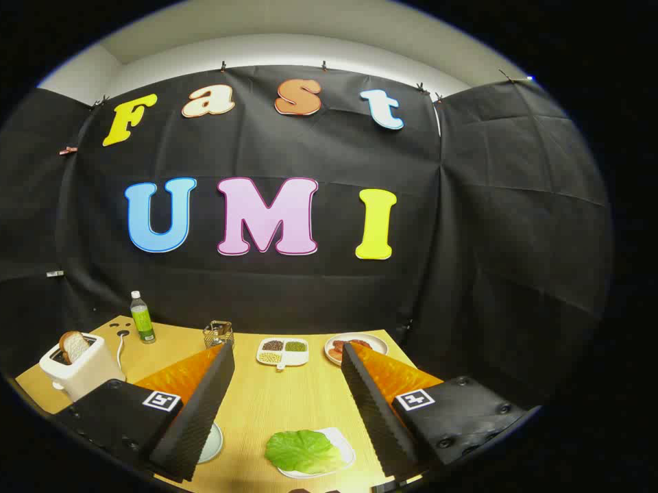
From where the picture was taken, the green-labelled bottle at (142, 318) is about 49.7 cm away.
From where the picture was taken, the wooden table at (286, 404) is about 36.8 cm away.
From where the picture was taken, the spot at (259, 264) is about 75.2 cm away.
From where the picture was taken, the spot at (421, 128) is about 89.7 cm away.
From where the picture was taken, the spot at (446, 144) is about 91.2 cm away.
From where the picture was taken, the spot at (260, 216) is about 73.9 cm away.
